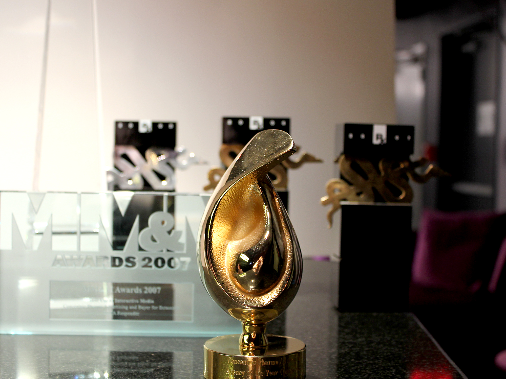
Q1. Looking at this photo, what's the depth of the pink chair at [452, 256]?
a) 360 cm b) 153 cm c) 234 cm d) 99 cm
A1. a) 360 cm

